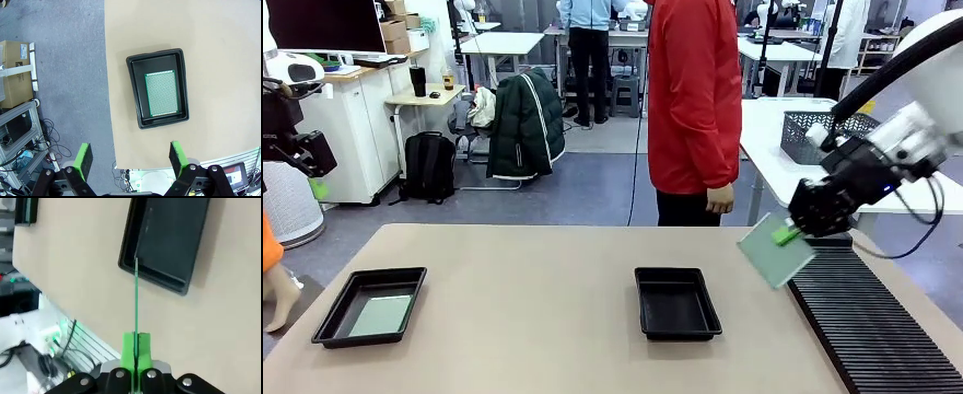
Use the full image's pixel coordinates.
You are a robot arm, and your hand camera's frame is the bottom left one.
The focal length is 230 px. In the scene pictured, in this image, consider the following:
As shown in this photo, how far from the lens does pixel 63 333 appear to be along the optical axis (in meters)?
0.87

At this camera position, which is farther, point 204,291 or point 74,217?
point 74,217

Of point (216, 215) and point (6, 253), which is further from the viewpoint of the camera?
point (6, 253)

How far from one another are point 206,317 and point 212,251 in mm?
100

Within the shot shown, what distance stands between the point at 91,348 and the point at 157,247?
51.6 cm

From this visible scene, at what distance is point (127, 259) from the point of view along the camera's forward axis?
402 millimetres

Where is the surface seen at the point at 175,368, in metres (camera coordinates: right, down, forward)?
(0.078, 0.128, 0.390)

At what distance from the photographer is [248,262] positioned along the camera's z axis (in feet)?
0.93

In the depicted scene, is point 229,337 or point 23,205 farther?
point 23,205

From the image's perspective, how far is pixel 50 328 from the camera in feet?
2.83

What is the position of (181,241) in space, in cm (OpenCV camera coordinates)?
(7.9, -8.4, 34.9)

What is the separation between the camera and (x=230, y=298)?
0.31 metres

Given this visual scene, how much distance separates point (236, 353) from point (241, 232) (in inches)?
6.90

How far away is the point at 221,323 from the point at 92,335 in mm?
526

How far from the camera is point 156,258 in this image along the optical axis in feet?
1.26

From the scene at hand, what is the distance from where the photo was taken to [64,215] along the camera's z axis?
55.0cm

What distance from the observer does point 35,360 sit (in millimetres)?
1080
